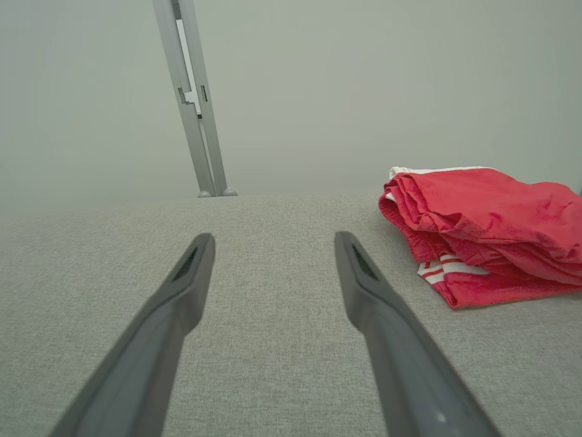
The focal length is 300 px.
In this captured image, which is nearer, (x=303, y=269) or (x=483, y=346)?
(x=483, y=346)

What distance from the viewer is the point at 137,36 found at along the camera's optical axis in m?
0.61

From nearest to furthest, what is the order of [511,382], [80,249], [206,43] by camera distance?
[511,382] → [80,249] → [206,43]

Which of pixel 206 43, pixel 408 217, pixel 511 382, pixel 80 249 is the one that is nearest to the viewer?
pixel 511 382

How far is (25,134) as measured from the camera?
0.72m

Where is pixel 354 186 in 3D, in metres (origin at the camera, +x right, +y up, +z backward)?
(0.164, 0.082, -0.791)

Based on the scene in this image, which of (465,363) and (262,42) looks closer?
(465,363)

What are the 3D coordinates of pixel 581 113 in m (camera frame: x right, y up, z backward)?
(0.658, 0.238, -0.703)

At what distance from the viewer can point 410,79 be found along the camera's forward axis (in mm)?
666

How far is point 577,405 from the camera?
7.39 inches

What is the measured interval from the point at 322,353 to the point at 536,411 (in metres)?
0.13

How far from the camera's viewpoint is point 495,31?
62.2cm

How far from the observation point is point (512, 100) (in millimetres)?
689

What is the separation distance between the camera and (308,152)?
2.446 feet

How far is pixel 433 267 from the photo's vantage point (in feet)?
0.92

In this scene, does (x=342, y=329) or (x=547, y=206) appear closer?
(x=342, y=329)

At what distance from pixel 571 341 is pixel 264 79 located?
2.121ft

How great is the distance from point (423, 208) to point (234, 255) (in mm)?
189

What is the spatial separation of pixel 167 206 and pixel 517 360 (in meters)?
0.43

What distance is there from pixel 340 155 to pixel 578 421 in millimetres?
634

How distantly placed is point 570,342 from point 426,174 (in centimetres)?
18.5

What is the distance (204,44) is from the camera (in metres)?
0.62

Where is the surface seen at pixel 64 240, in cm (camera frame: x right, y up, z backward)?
(-29.9, -3.0, -36.9)
